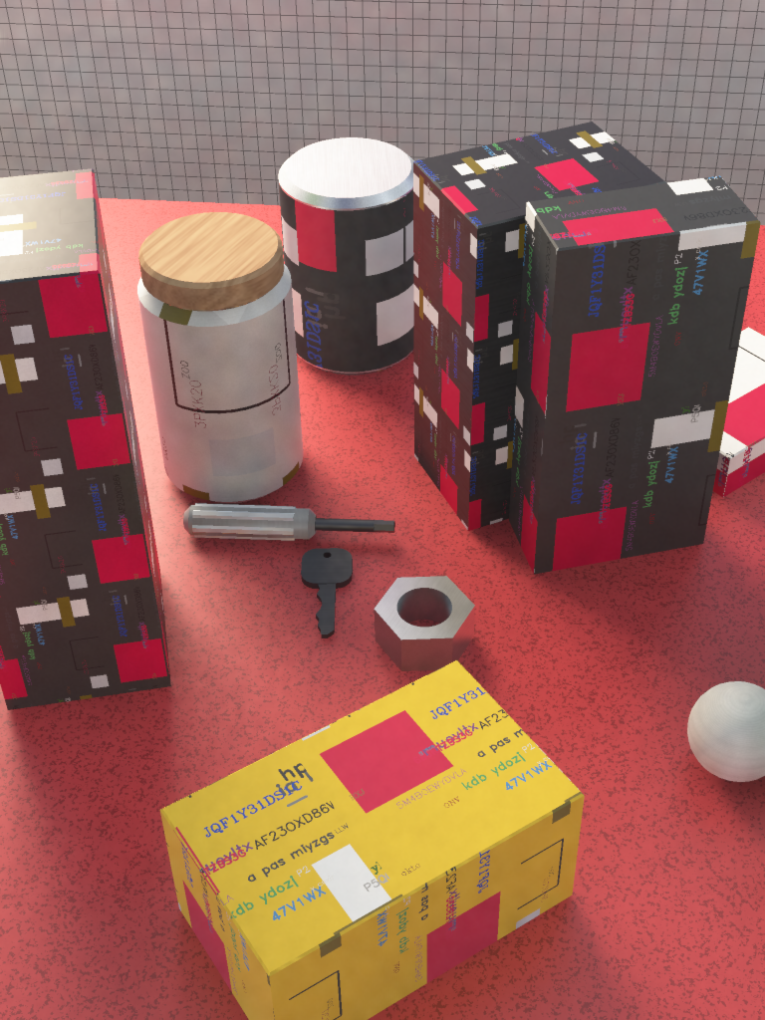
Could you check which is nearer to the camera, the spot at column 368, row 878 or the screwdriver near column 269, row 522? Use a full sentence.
Between the spot at column 368, row 878 and the screwdriver near column 269, row 522, the lens is nearest to the spot at column 368, row 878.
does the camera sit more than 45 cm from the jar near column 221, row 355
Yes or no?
yes
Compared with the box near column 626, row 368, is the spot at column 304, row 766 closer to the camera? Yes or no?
yes
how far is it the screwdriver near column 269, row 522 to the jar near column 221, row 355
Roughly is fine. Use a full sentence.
The straight-line distance between the screwdriver near column 269, row 522 and the jar near column 221, row 355 is 9 cm.
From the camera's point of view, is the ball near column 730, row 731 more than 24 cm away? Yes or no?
yes
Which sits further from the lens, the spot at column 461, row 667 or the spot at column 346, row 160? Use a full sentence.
Of the spot at column 346, row 160 and the spot at column 461, row 667, the one sitting further away is the spot at column 346, row 160.
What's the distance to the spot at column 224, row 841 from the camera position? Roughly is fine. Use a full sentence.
The spot at column 224, row 841 lies at roughly 48 cm from the camera.
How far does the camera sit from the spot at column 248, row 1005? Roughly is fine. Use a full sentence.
The z-distance from the camera to the spot at column 248, row 1005 is 49 cm.
